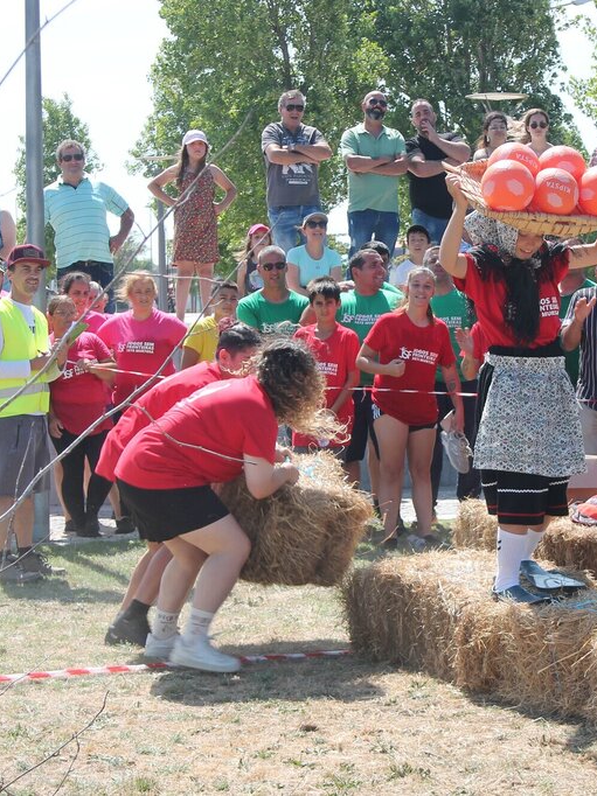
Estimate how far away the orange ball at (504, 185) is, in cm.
570.3
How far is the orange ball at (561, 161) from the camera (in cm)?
603.9
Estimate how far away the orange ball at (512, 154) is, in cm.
589.8
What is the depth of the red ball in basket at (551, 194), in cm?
578.5
